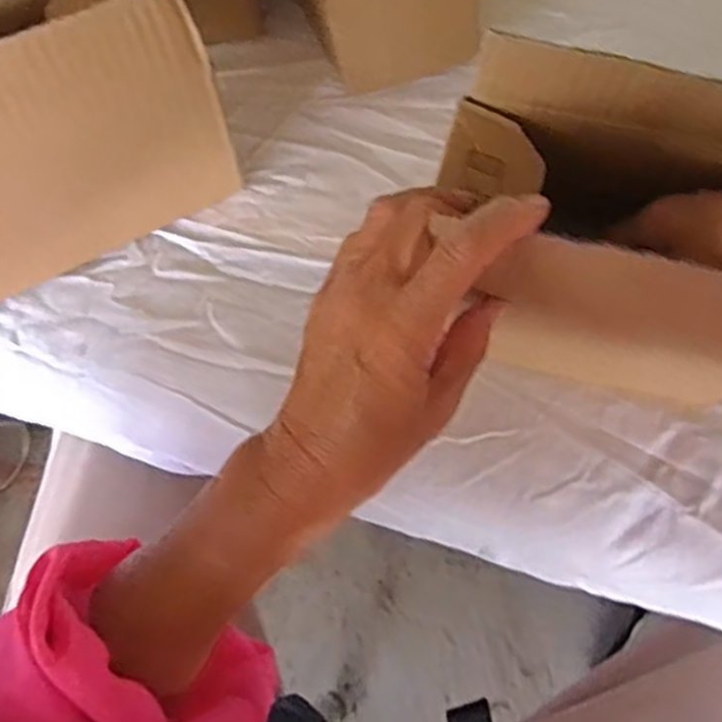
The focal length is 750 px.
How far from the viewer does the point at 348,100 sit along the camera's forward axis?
0.472 m

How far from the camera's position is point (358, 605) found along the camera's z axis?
1.003 m

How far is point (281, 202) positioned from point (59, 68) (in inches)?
6.46

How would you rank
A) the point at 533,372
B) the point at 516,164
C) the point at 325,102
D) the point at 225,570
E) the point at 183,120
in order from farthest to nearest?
the point at 325,102 → the point at 533,372 → the point at 183,120 → the point at 516,164 → the point at 225,570

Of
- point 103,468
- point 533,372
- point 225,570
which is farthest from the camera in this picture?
point 103,468

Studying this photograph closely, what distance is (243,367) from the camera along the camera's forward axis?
420 mm

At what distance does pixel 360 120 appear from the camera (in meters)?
0.466

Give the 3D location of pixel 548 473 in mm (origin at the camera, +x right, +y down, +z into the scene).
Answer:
(99, 57, 407)

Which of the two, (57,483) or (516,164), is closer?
(516,164)

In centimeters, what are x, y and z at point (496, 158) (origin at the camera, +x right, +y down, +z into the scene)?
(6.2, -9.3, 33.3)

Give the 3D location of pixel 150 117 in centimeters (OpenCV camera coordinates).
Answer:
(-10.2, -11.9, 35.6)

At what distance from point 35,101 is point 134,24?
5.4cm

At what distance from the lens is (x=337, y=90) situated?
1.555 ft

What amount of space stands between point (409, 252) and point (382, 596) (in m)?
0.791

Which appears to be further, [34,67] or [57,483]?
[57,483]

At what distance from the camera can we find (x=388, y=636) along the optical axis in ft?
3.242

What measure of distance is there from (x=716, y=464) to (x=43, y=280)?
1.255 ft

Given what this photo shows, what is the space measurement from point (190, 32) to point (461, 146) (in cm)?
13.5

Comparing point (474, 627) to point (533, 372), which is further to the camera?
point (474, 627)

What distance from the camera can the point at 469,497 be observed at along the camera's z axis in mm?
413

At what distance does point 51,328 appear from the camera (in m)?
0.432

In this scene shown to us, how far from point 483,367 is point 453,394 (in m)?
0.129

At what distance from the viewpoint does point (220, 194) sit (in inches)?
17.49
